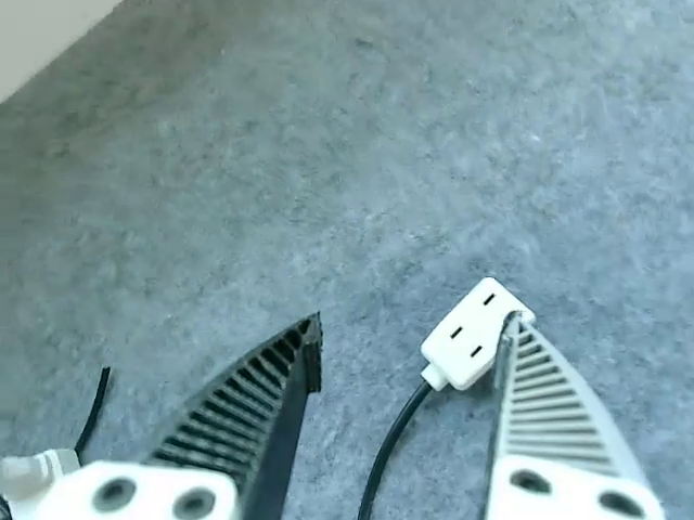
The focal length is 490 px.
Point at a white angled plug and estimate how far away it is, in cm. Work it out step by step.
Location: (459, 349)
Opposite edges: (428, 382), (512, 295)
Size in pixels = √((512 - 428)² + (382 - 295)²) = 121 px
Actual size ≈ 5.5 cm
Distance = focal length · actual size / size in pixels = 490 · 5.5 / 121 = 22.3 cm
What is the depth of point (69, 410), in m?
0.28
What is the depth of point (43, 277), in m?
0.31
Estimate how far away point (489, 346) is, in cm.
21.5
